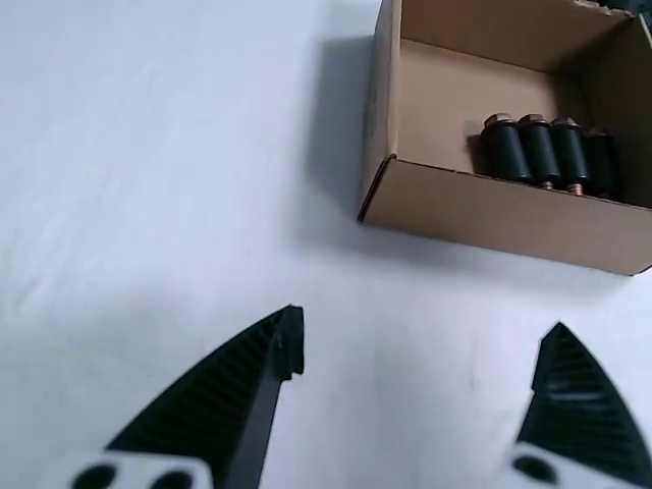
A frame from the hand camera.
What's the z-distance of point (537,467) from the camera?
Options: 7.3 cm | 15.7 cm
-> 7.3 cm
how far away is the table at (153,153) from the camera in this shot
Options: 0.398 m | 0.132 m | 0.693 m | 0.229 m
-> 0.229 m
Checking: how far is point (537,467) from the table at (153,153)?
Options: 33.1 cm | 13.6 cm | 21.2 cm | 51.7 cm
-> 21.2 cm
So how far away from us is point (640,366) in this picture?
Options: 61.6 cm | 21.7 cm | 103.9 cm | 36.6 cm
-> 21.7 cm
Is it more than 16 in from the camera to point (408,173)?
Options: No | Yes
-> No
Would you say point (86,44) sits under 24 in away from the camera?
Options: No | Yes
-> Yes
